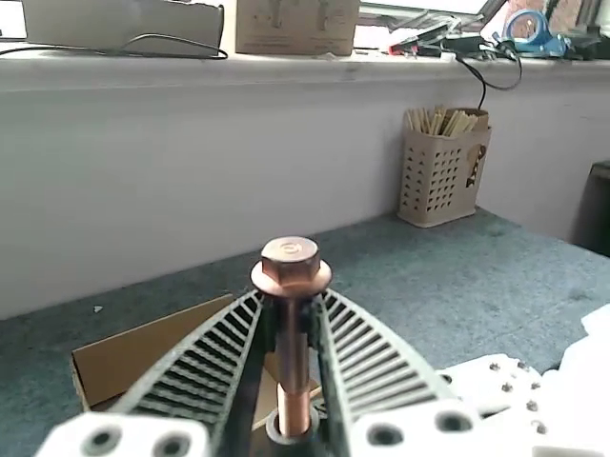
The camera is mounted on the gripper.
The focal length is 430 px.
pixel (347, 427) camera depth: 3.0 inches.
d_depth(pixel (111, 237), pixel (265, 300)): 15.1 inches.
farthest of pixel (422, 334) and pixel (608, 182): Pixel (608, 182).
distance from camera to pixel (266, 186): 23.7 inches.
pixel (446, 171) observed depth: 27.8 inches.
3D dist pixel (608, 182) to pixel (111, 237): 52.6 inches.
